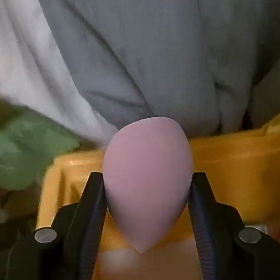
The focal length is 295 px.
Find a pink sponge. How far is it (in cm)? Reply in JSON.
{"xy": [147, 188], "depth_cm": 10.4}
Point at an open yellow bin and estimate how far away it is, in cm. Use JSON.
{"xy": [251, 159], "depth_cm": 26.3}
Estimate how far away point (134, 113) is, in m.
0.347
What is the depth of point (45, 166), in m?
0.234
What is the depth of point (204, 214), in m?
0.090
